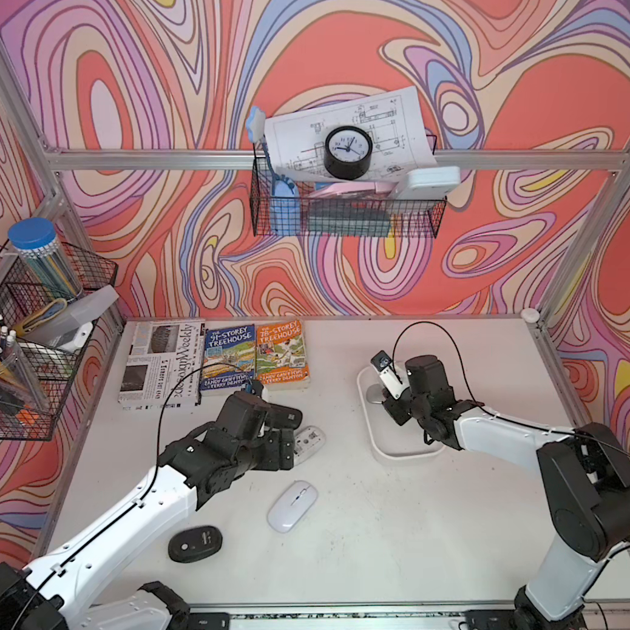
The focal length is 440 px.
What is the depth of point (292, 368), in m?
1.083
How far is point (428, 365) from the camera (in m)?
0.744
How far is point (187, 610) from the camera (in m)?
0.679
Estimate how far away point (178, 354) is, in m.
1.097
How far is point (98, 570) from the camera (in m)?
0.435
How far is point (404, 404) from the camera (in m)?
0.844
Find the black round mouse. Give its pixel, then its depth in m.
(194, 544), 0.822 m
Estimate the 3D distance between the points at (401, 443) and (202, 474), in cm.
55.7
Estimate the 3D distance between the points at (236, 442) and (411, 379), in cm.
33.4
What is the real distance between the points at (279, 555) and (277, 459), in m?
0.249
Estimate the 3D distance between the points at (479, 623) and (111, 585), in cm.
61.3
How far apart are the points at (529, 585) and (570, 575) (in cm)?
11.5
